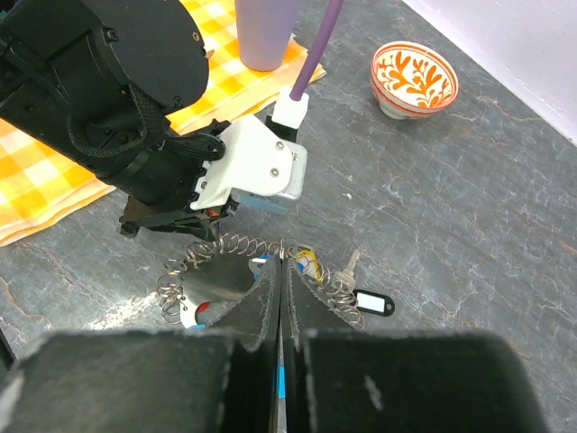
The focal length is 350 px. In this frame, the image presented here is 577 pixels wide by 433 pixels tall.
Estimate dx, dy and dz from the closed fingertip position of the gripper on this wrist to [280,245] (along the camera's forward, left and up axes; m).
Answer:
(0.222, 0.004, -0.009)

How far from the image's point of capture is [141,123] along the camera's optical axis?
17.0cm

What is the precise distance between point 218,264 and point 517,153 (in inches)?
17.21

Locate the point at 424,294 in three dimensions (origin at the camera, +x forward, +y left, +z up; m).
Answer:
(0.376, -0.147, -0.083)

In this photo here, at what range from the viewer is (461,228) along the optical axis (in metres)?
0.420

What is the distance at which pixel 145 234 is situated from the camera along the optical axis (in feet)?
1.164

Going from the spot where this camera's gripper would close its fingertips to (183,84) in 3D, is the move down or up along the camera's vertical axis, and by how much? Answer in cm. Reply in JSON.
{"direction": "up", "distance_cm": 8.3}

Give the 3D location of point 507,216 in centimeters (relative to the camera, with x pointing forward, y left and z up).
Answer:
(43.9, -27.7, 0.2)

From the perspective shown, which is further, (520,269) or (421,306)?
(520,269)

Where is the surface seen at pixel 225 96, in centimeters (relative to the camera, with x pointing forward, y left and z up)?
(44.1, 7.7, 15.1)

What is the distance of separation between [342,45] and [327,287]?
0.370 metres

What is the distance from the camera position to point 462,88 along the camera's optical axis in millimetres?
527

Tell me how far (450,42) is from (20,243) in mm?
652

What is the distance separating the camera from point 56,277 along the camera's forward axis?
0.324 m

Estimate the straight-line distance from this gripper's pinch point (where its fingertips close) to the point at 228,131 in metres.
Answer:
0.117

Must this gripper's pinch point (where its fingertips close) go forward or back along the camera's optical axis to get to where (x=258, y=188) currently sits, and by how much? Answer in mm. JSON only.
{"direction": "forward", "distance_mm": 57}

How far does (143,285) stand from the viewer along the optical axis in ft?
1.094

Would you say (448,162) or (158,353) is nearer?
(158,353)

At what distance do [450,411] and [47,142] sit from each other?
22.4cm

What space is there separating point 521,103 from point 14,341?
2.289 feet

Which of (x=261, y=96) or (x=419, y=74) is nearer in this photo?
(x=261, y=96)

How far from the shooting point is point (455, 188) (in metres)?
0.445

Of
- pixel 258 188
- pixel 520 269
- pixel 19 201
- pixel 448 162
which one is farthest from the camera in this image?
pixel 448 162

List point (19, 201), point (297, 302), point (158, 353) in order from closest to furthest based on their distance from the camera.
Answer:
point (158, 353) → point (297, 302) → point (19, 201)

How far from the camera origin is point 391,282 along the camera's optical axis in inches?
14.80

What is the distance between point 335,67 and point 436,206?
24.3 centimetres

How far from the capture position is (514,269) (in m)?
0.408
